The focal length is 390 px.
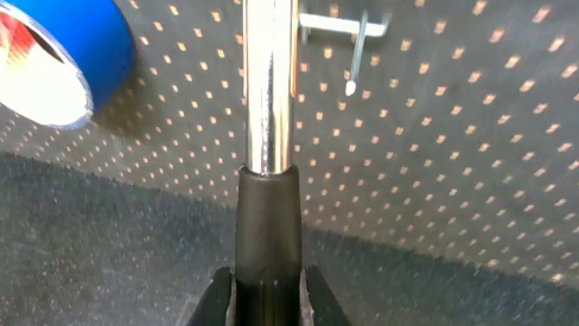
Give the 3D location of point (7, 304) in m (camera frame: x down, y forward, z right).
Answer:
(0.131, 0.345, -0.261)

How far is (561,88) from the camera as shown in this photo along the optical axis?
0.202 metres

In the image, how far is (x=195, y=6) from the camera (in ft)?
0.703

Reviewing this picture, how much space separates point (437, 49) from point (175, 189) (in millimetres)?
288

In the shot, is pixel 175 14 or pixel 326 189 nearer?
pixel 175 14

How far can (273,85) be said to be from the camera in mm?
74

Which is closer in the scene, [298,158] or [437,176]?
[437,176]

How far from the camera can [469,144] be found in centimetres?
24.7

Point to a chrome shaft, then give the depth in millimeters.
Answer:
(268,56), 72 millimeters

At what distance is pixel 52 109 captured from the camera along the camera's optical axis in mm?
254

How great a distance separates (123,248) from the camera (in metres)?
0.374

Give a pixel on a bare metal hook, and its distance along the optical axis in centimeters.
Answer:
[357,52], 21.3 centimeters

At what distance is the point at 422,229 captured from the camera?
34.0 centimetres

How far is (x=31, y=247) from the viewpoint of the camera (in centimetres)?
37.3

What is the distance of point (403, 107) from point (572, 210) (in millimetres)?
144

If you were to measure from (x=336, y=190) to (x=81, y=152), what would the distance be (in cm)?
25.9

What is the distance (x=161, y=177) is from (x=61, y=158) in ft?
0.401

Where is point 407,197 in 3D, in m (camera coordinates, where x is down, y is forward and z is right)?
(0.027, 0.308, 0.091)

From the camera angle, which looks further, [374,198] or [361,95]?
[374,198]
